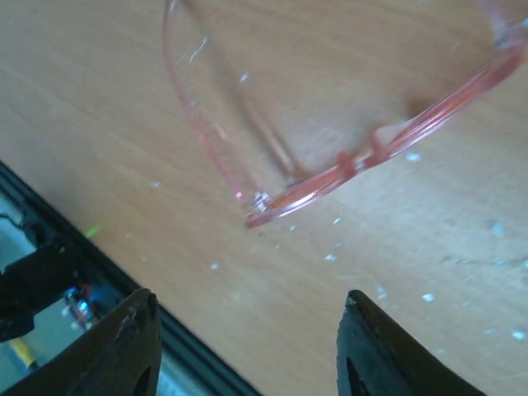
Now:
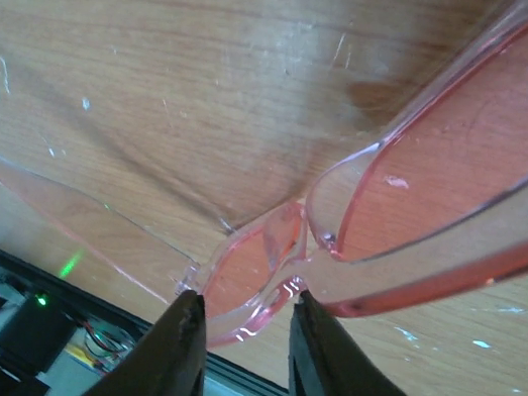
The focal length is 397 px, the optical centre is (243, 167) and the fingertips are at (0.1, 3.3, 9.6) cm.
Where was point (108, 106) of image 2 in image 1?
[259, 81]
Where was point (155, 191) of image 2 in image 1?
[254, 146]
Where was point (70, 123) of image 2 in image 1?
[221, 88]
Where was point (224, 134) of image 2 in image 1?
[324, 111]
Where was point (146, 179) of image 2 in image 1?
[252, 136]
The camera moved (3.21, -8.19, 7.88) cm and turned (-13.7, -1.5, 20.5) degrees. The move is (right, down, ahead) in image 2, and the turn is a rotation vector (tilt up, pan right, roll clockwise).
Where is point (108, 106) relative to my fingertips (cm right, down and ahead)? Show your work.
Same point in image 1: (259, 81)
Lens distortion: small
With the camera's turn undone = (259, 81) rotated by (13.7, 1.5, -20.5) degrees = (219, -26)
Shift in y = -26 − 106 = -132 px
Pixels from centre = -26 − 167 = -193 px
Depth = (focal length × move down − pixels from centre × move ahead) ÷ shift = (397 × (-8.19) − (-193) × 7.88) ÷ (-132) = (-3251.43 − (-1520.84)) ÷ (-132) = -1730.59 ÷ (-132) = 13.1 cm
Right of the camera = (x − centre x) × depth ÷ focal length = (108 − 243) × 13.1 ÷ 397 = -4.5 cm
Down from the camera = (y − centre y) × depth ÷ focal length = (106 − 167) × 13.1 ÷ 397 = -2.0 cm
Offset = (right, down, depth) − fingertips = (-4.5, -2.0, 13.1) − (0.1, 3.3, 9.6) = (-4.6, -5.3, 3.5) cm
Is that point where the fingertips would close? no
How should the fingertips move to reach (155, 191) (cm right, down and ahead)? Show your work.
Same point in image 1: (254, 146)
Lens distortion: small
With the camera's turn undone = (254, 146) rotated by (13.7, 1.5, -20.5) degrees = (239, 45)
Shift in y = 45 − 191 = -146 px
Pixels from centre = 45 − 167 = -122 px
Depth = (focal length × move down − pixels from centre × move ahead) ÷ shift = (397 × (-8.19) − (-122) × 7.88) ÷ (-146) = (-3251.43 − (-961.36)) ÷ (-146) = -2290.07 ÷ (-146) = 15.7 cm
Right of the camera = (x − centre x) × depth ÷ focal length = (155 − 243) × 15.7 ÷ 397 = -3.5 cm
Down from the camera = (y − centre y) × depth ÷ focal length = (191 − 167) × 15.7 ÷ 397 = 0.9 cm
Offset = (right, down, depth) − fingertips = (-3.5, 0.9, 15.7) − (0.1, 3.3, 9.6) = (-3.6, -2.4, 6.1) cm
Is that point where the fingertips would close? no
